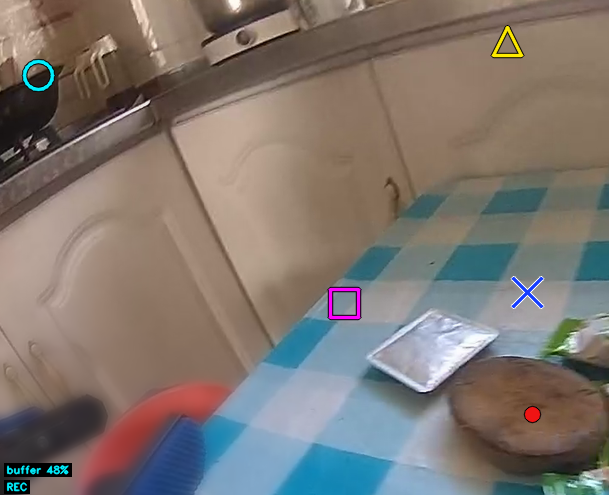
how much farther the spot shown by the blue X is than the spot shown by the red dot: 0.117 meters.
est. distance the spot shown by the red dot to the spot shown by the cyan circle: 0.941 meters.
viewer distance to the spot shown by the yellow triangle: 0.469 meters.
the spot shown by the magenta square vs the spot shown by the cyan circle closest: The spot shown by the magenta square.
